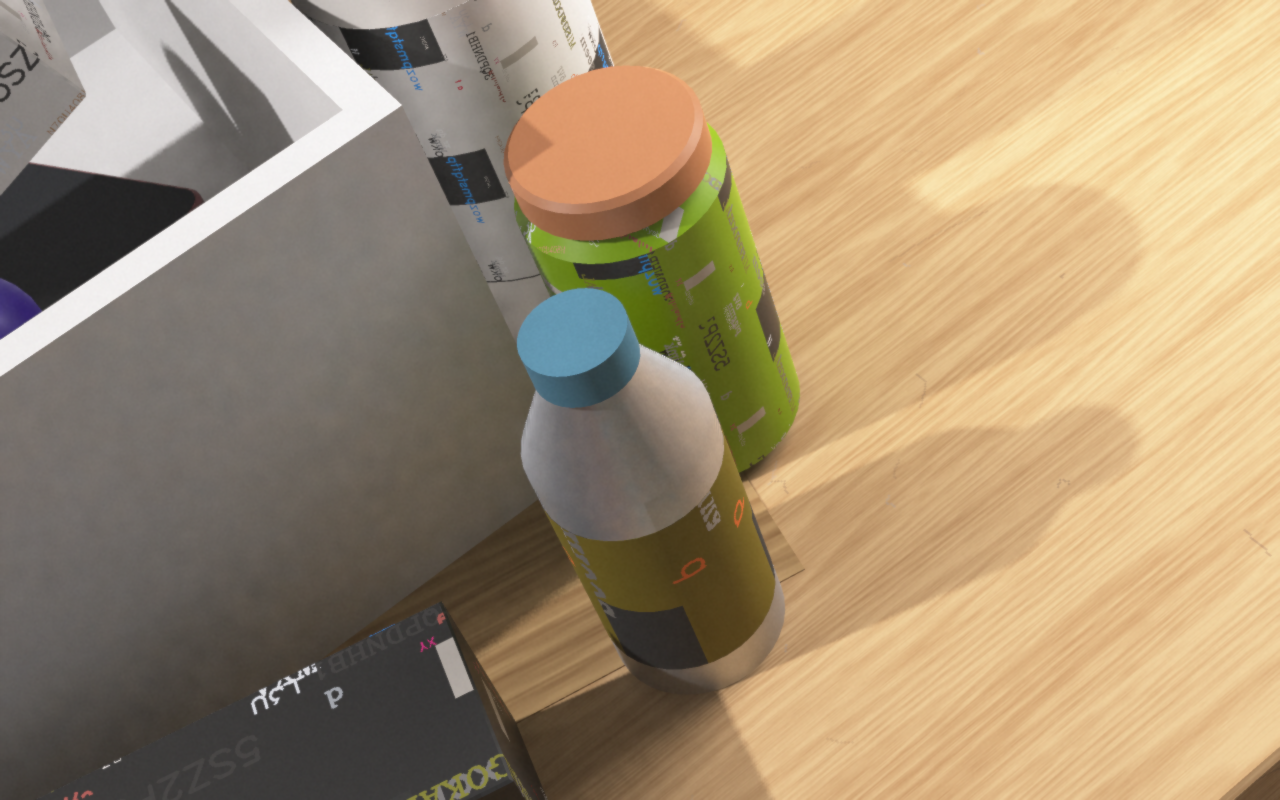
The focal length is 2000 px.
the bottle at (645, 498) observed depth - 53.5cm
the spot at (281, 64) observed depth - 59.3cm
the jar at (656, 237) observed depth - 56.9cm
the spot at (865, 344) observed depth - 67.8cm
